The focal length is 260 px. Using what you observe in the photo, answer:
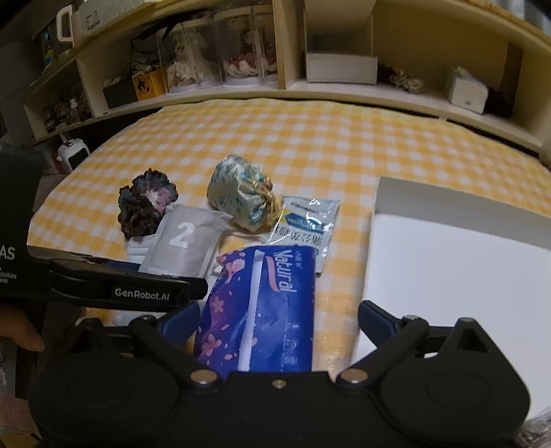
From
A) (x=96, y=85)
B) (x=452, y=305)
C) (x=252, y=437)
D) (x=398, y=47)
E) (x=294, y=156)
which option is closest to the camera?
(x=252, y=437)

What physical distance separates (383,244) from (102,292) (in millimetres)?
247

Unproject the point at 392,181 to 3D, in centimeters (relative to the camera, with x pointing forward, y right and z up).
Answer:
(24.9, 11.7, 6.2)

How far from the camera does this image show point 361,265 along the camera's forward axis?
24.4 centimetres

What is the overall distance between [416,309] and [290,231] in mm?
149

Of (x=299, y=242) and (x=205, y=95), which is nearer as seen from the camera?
(x=299, y=242)

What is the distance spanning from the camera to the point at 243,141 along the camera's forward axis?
0.396m

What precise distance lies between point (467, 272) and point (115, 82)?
1036mm

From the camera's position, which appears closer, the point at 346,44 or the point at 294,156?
the point at 294,156

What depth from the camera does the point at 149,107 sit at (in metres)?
0.596

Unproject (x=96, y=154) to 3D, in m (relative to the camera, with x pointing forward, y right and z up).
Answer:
(0.435, -0.408, 0.187)

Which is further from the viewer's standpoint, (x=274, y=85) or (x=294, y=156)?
(x=274, y=85)

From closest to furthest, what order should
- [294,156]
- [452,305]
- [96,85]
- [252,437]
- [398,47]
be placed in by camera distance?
[252,437] < [452,305] < [294,156] < [398,47] < [96,85]

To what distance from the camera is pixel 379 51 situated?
53.0cm

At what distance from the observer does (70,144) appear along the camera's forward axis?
1.939ft

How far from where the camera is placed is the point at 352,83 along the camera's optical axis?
1.709 feet

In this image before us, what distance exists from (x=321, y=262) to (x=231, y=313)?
0.364 feet

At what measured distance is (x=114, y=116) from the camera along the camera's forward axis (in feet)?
2.121

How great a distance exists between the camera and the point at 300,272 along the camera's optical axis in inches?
7.52

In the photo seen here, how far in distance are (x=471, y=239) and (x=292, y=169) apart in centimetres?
24.9

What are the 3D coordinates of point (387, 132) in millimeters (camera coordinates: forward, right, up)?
(388, 183, 185)

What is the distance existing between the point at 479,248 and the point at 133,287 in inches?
13.00

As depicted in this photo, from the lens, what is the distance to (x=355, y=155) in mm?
353
